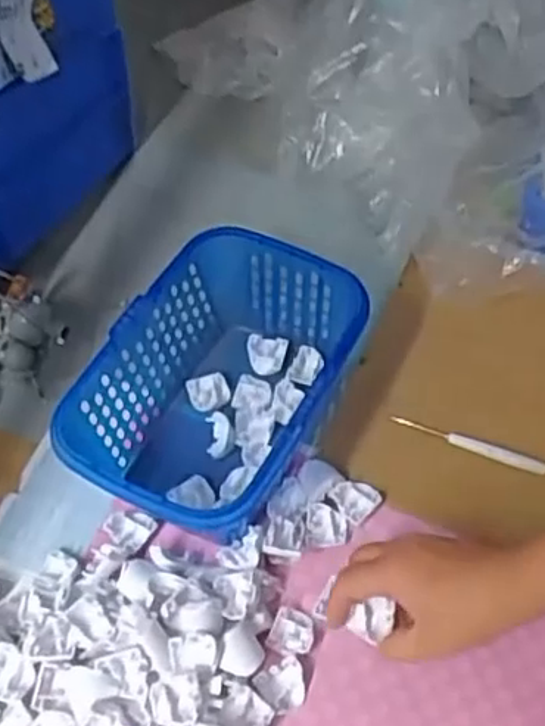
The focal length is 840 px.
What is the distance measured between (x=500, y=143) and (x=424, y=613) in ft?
1.473

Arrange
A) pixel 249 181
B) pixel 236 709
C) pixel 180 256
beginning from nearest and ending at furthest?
pixel 236 709 < pixel 180 256 < pixel 249 181

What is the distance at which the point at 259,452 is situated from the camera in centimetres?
66.7

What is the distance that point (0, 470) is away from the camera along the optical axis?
27.31 inches

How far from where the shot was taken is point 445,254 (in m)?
0.739

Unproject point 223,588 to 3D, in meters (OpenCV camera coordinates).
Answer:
(-0.032, 0.154, 0.591)

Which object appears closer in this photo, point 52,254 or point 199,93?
point 52,254

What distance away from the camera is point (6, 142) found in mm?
673

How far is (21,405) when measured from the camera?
2.368 ft

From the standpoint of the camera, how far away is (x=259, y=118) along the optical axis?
886 mm

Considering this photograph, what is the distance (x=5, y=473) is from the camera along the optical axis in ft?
2.276

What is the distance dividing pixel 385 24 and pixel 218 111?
23.2 centimetres

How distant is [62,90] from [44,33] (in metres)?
0.044

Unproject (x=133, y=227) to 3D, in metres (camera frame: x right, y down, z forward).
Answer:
(-0.130, -0.130, 0.824)

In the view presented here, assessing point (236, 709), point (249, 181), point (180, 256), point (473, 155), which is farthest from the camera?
point (249, 181)

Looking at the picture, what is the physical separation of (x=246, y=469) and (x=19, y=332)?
22.6 cm

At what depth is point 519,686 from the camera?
57.3cm

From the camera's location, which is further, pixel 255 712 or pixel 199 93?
pixel 199 93

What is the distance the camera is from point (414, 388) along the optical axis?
712 mm

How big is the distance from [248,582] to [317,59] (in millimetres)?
515

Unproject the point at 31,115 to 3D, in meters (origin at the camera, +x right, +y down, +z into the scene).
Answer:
(-0.186, -0.195, 0.689)

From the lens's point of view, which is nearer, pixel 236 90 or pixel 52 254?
pixel 52 254

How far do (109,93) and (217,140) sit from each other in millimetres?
167
